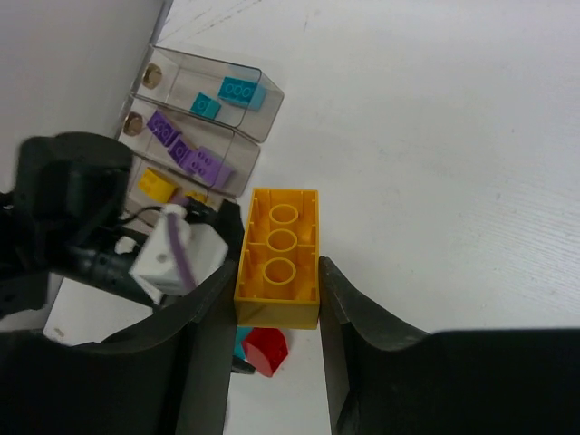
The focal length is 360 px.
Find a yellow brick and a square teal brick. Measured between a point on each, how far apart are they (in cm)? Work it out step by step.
Yellow brick: pixel (276, 294), depth ≈ 13.6 cm
Square teal brick: pixel (206, 108), depth ≈ 51.6 cm
Offset across the image ≈ 22.3 cm
Depth offset = 51.6 - 13.6 = 38.0 cm
Distance = sqrt(offset across the image^2 + depth offset^2) = sqrt(22.3^2 + 38.0^2) = 44.1 cm
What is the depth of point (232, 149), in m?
0.435
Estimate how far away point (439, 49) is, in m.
0.393
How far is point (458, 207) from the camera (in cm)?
36.0
